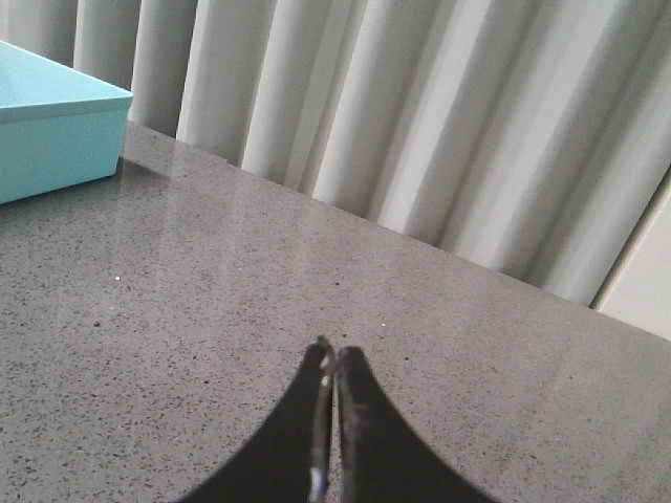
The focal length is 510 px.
Depth to point column 512, row 110, please. A rough figure will do.

From where the picture was taken, point column 512, row 110 is about 0.66 m away.

Find the curtain and give the pixel.

column 420, row 127

need distance point column 143, row 29 to point column 455, row 406
A rough figure will do.

A straight line from point column 143, row 29 to point column 455, row 406 would be 0.68 m long.

Point to a blue box.

column 52, row 131

